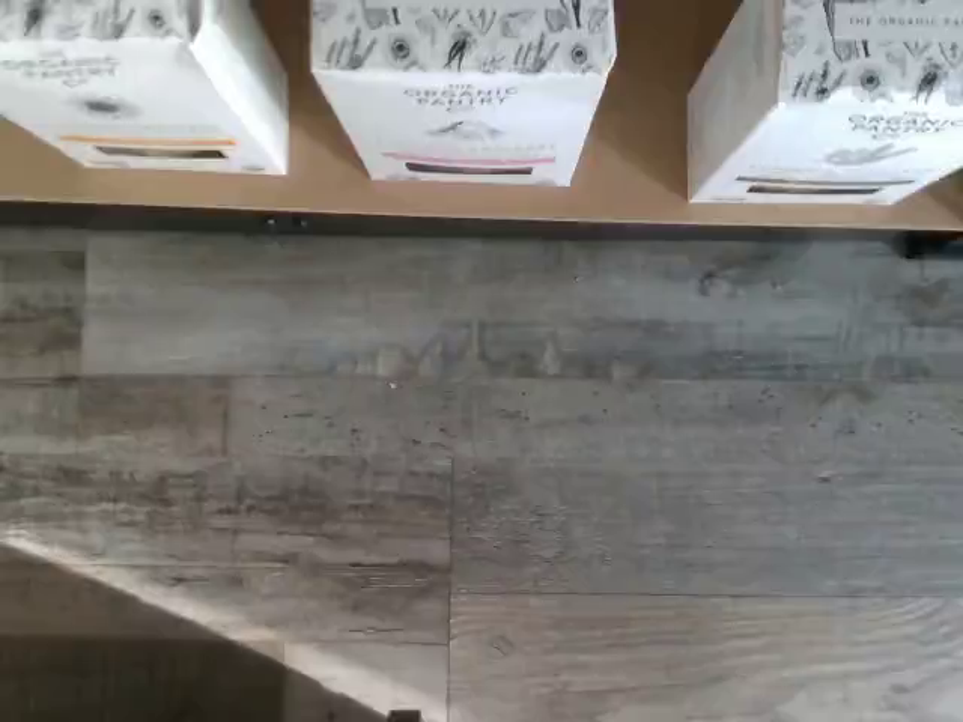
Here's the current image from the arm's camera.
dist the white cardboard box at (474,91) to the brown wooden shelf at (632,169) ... 19.0 centimeters
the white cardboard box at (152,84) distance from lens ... 40.5 centimeters
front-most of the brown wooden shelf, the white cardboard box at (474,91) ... the white cardboard box
